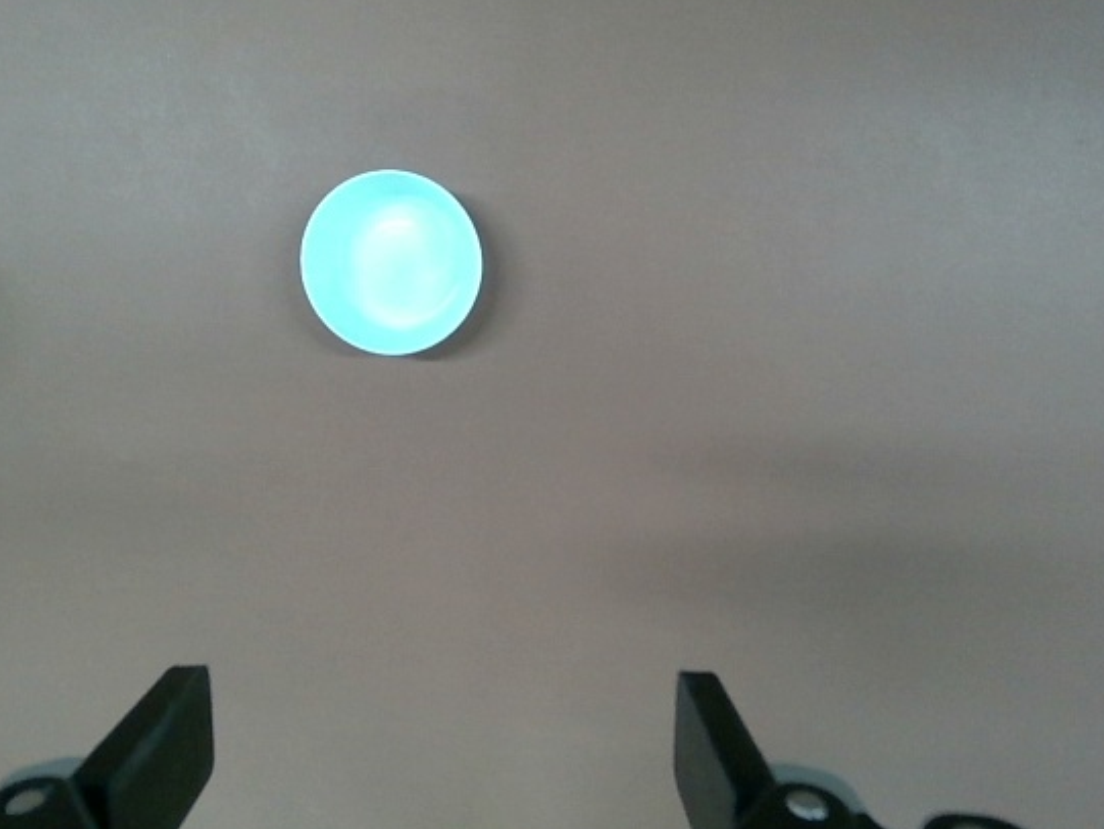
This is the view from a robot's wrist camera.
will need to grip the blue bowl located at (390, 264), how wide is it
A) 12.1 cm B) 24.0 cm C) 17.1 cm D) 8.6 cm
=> A
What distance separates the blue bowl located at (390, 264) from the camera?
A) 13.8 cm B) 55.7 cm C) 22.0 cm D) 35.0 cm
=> B
